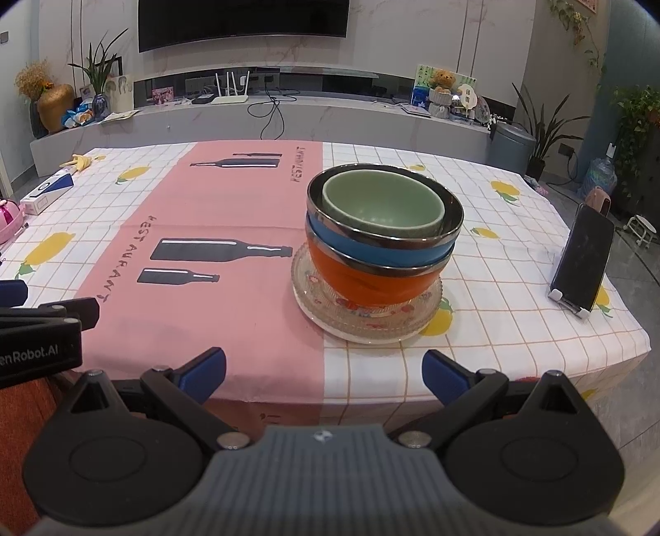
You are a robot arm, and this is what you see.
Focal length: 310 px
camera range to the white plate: 25.5 cm
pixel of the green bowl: column 383, row 205
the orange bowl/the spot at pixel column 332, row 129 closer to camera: the orange bowl
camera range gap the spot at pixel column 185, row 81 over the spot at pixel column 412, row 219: 121.3 cm
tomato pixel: tomato not visible
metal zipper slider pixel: metal zipper slider not found
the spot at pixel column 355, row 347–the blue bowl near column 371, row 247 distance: 10.3 cm
